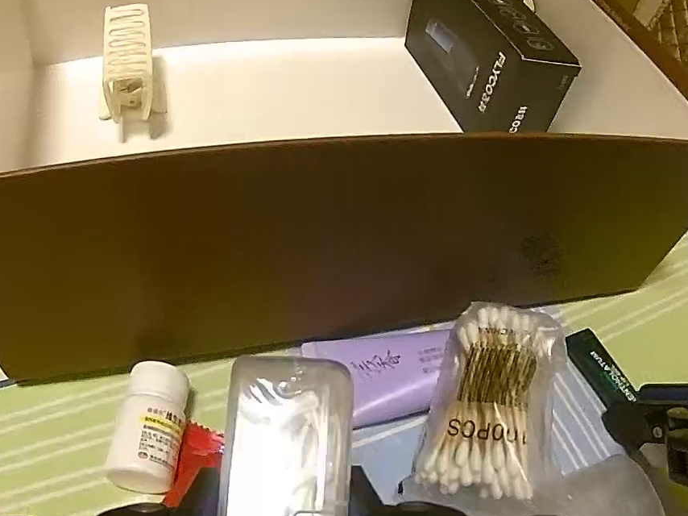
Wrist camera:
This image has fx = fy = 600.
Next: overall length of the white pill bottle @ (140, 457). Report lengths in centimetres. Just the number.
5.2
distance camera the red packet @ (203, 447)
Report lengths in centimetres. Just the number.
23.0
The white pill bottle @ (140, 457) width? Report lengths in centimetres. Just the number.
2.5
